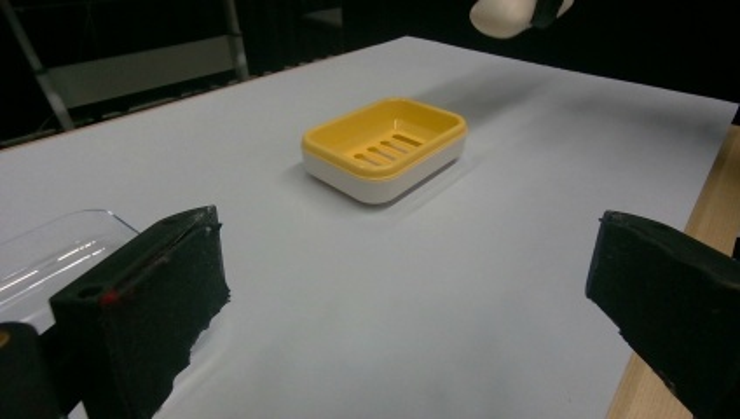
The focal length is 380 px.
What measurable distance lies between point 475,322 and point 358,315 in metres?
0.064

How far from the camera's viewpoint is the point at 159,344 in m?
0.065

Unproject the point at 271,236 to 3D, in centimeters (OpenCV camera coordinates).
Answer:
(-6.7, 1.9, 26.2)

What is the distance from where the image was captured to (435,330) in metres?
0.201

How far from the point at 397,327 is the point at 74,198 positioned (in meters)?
0.278

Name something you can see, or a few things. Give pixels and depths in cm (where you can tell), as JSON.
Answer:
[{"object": "dish", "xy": [384, 147], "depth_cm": 34.2}, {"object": "soap", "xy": [505, 14]}]

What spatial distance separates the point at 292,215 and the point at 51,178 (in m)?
0.221

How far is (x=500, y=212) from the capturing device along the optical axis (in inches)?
11.16

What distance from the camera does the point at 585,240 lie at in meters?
0.258

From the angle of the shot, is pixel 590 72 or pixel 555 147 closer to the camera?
pixel 555 147

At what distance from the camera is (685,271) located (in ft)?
0.211

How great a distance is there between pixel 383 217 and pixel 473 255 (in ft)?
0.232

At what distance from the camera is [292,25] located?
1785 millimetres

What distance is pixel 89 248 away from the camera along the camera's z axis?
245mm

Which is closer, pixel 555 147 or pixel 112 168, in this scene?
pixel 112 168

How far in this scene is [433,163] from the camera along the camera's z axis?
303mm

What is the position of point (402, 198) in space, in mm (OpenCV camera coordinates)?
(27, -8, 297)

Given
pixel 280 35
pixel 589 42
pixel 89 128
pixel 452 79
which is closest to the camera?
pixel 89 128
